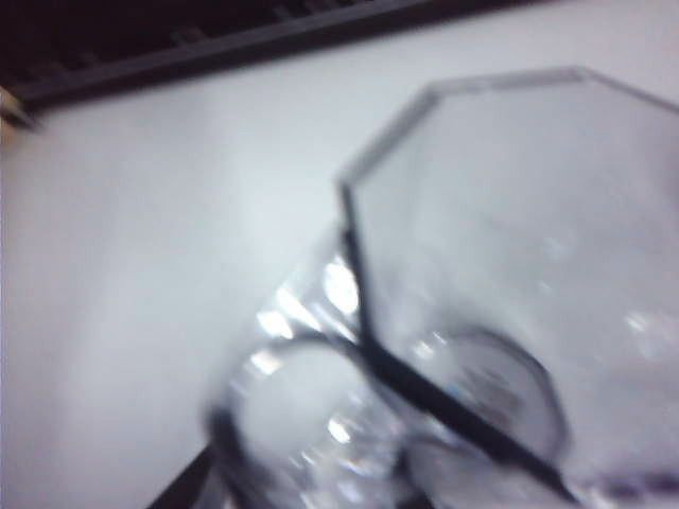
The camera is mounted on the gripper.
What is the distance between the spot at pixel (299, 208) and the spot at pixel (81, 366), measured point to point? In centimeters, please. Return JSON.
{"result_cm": 10.6}
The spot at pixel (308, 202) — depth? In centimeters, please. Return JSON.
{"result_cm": 21.8}
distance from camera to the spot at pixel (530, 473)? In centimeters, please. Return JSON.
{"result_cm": 15.2}
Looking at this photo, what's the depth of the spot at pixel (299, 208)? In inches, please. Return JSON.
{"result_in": 8.5}
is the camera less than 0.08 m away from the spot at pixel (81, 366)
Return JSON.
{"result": false}
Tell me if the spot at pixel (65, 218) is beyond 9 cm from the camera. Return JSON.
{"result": true}
